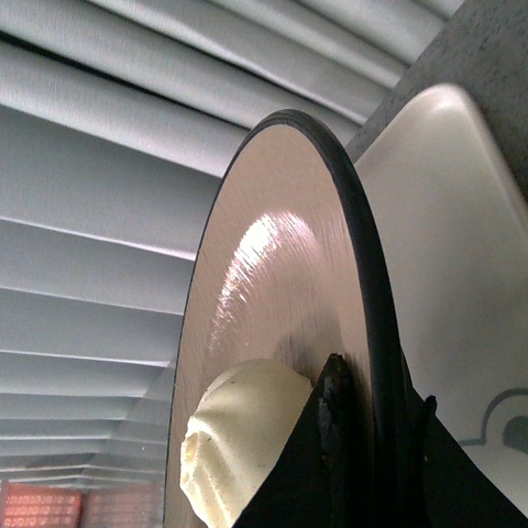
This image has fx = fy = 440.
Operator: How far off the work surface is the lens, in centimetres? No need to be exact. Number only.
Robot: 15
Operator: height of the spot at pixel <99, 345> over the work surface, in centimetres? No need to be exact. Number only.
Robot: 8
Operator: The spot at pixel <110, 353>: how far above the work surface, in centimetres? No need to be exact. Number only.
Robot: 7
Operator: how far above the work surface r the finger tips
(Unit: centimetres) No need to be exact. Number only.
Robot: 9
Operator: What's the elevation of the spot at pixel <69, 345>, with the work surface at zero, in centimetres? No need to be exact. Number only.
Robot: 12
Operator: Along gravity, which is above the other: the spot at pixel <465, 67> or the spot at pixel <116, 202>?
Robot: spot at pixel <116, 202>
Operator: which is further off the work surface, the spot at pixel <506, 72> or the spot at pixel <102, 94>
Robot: spot at pixel <102, 94>
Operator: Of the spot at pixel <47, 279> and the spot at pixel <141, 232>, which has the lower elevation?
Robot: spot at pixel <141, 232>
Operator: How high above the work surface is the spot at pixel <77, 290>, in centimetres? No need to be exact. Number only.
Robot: 13
